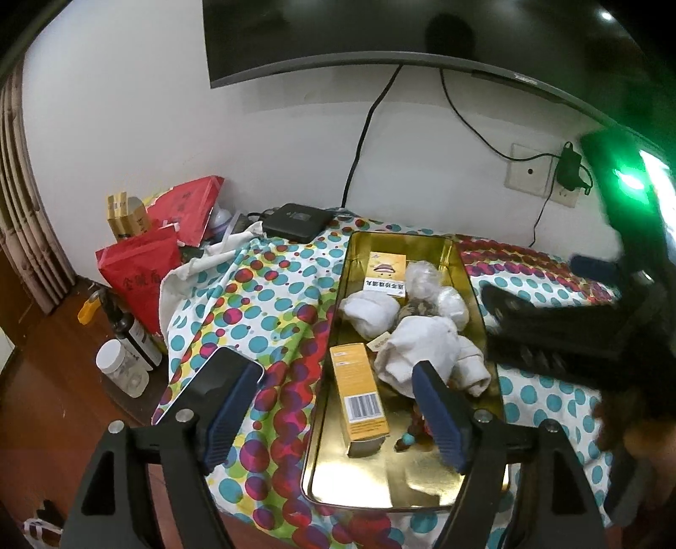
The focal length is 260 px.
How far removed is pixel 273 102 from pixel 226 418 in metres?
0.516

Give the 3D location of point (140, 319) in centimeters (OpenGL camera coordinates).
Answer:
(-36.1, -5.1, -38.5)

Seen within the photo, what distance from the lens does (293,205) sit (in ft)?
1.682

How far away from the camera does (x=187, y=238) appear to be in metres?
0.459

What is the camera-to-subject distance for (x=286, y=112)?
15.68 inches

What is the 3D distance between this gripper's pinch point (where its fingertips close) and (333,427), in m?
0.127

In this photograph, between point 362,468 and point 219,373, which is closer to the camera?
point 362,468

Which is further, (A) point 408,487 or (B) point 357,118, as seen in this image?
(B) point 357,118

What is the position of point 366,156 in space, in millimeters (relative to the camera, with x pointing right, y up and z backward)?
(59, 248, -425)

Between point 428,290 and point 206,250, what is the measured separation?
373 mm

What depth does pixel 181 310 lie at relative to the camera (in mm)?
370

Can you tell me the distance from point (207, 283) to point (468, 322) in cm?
40.6

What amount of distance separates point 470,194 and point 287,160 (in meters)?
0.363

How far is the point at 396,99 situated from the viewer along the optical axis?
33.8 centimetres

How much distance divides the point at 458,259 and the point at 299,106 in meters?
0.382

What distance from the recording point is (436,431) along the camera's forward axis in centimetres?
8.1

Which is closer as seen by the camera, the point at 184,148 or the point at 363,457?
the point at 363,457

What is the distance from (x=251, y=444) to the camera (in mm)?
197

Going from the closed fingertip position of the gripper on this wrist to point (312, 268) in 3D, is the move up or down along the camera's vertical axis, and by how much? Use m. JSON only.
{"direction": "up", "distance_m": 0.069}

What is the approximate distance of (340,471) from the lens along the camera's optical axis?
0.612ft

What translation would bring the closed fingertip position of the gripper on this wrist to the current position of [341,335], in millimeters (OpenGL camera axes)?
(9, -16, -168)

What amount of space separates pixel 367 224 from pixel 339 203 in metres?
0.078

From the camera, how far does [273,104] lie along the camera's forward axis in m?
0.390

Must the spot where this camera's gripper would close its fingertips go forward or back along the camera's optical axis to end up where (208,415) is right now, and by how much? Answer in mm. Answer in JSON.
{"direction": "back", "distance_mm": 59}

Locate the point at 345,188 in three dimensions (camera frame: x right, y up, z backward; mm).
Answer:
(22, 199, -475)

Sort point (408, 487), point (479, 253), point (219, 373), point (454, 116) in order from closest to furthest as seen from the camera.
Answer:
point (408, 487) < point (219, 373) < point (454, 116) < point (479, 253)

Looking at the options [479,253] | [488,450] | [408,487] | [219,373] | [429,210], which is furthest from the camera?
[429,210]
